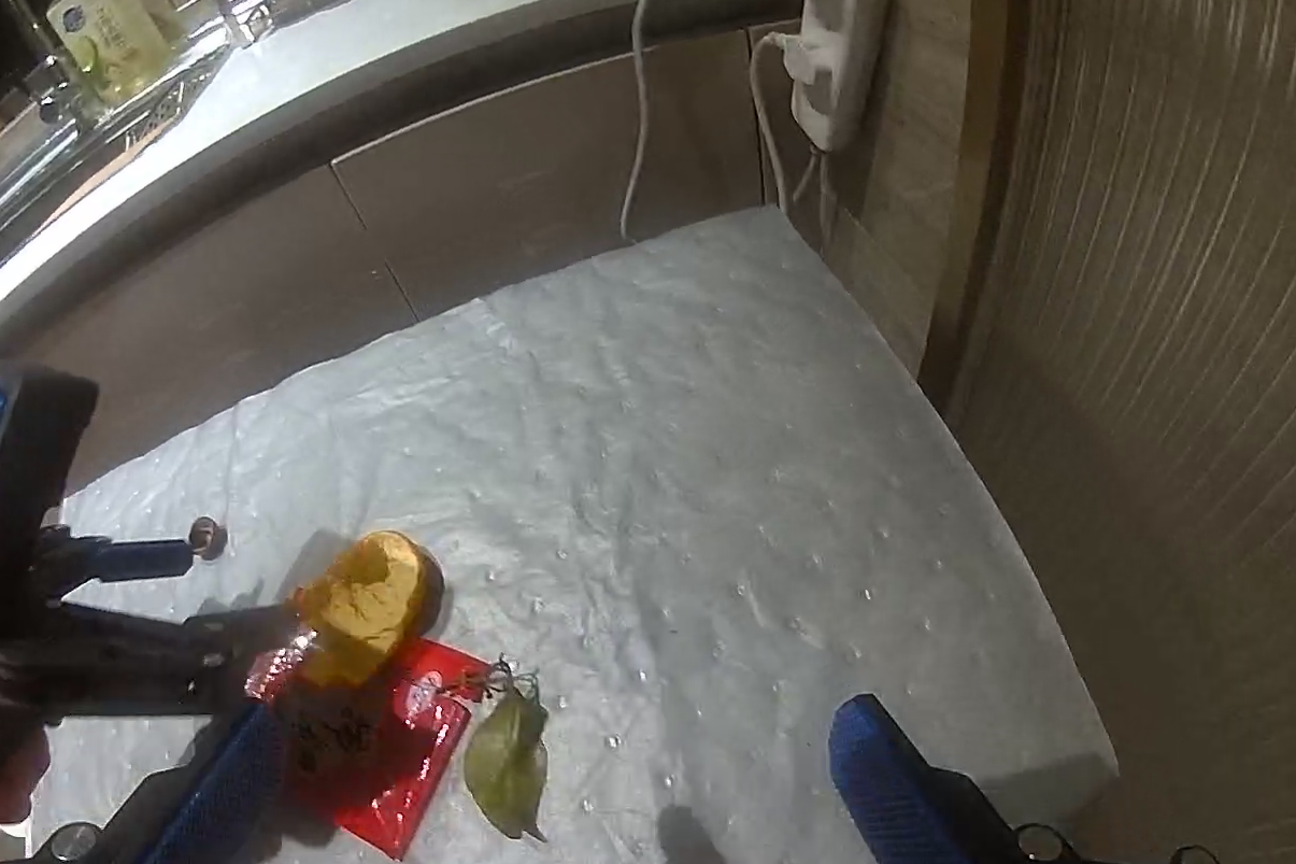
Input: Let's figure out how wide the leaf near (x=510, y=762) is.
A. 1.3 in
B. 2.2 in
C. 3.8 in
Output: A. 1.3 in
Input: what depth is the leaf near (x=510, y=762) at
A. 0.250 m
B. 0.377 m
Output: A. 0.250 m
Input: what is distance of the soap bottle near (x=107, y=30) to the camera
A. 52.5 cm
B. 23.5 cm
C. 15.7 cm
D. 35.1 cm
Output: A. 52.5 cm
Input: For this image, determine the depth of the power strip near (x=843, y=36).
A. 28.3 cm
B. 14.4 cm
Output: A. 28.3 cm
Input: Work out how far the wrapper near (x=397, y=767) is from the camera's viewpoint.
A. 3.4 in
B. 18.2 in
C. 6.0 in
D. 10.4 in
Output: D. 10.4 in
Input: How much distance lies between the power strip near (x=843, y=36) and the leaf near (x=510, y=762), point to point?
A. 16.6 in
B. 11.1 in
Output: A. 16.6 in
